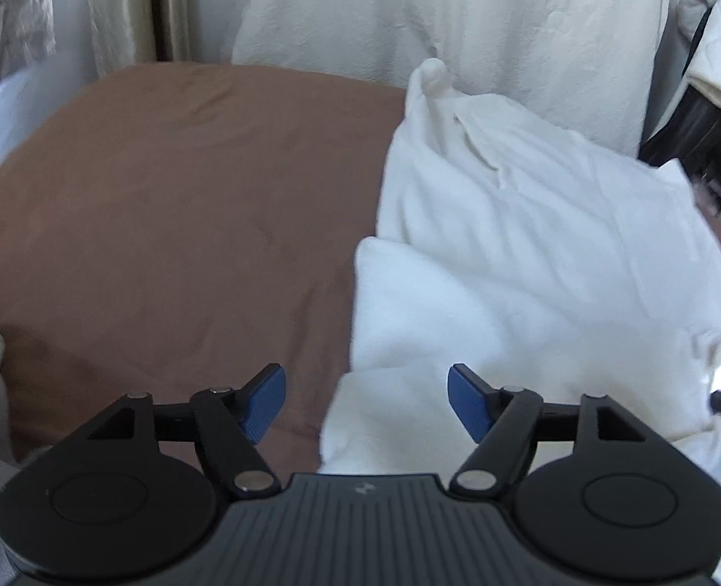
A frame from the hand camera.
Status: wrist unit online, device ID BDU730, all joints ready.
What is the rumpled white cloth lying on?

The white cloth is lying on a flat brown fabric surface that looks like a bed.

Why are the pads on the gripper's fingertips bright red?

They aren't red; they are blue.

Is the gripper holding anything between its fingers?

No, the gripper's fingers are open with nothing held between them.

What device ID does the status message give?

The device ID is BDU730.

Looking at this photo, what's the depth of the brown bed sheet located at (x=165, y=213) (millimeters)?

272

